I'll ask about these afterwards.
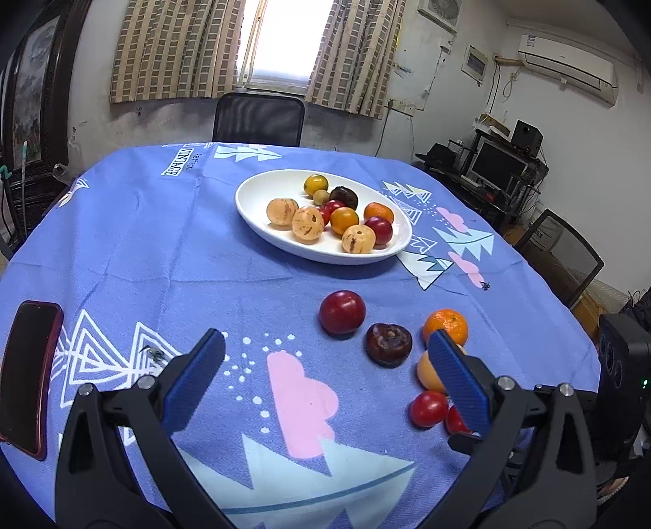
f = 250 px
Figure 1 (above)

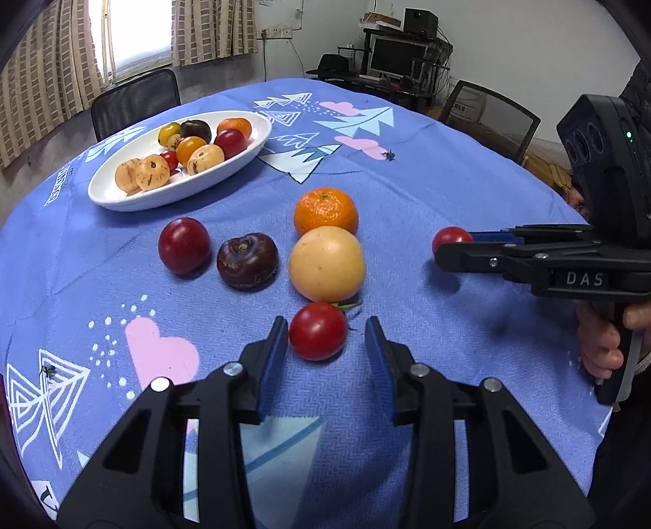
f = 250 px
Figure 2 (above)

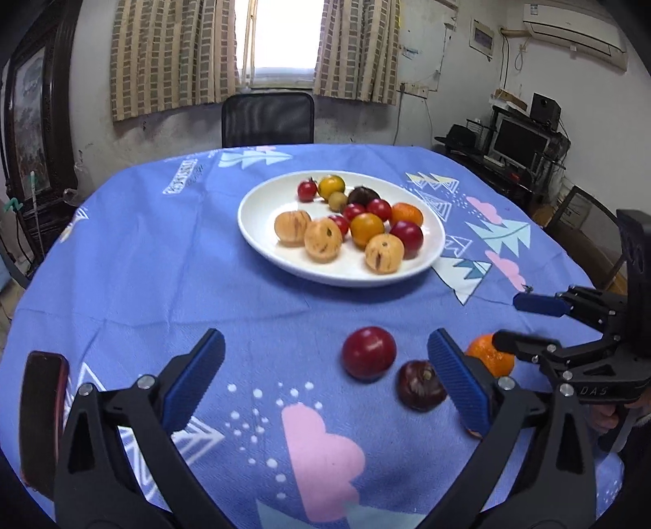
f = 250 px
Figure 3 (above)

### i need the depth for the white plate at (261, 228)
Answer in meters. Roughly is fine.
About 0.30 m

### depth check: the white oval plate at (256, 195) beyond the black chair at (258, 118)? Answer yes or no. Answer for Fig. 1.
No

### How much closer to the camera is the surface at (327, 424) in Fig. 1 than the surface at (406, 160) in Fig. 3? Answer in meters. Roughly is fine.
0.41 m

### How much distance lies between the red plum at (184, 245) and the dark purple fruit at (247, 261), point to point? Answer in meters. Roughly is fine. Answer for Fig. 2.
About 0.05 m

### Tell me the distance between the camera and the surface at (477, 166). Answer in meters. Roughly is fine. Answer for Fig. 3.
About 1.23 m

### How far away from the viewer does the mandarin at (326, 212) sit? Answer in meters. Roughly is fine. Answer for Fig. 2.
About 0.16 m

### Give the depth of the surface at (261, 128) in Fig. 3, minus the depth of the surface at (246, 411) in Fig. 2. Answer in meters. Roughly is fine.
0.93 m

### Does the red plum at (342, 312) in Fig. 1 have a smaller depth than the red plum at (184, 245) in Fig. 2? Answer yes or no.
No

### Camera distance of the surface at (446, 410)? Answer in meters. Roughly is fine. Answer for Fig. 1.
About 0.15 m

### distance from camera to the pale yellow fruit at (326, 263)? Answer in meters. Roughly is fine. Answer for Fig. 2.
About 0.13 m

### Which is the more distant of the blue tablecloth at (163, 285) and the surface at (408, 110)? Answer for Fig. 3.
The surface at (408, 110)

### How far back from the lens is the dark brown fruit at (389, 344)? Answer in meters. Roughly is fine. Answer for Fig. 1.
About 0.20 m

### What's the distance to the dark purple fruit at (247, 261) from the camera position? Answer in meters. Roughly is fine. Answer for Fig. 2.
About 0.15 m

